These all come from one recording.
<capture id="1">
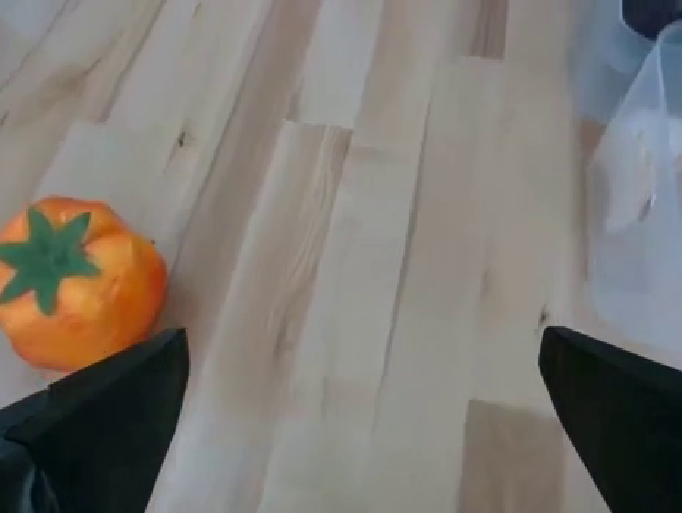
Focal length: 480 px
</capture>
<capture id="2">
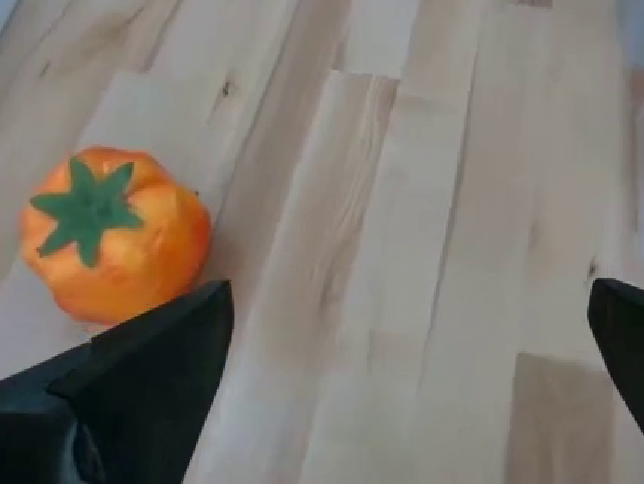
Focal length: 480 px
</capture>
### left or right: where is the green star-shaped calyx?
left

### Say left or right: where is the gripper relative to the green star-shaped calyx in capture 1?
right

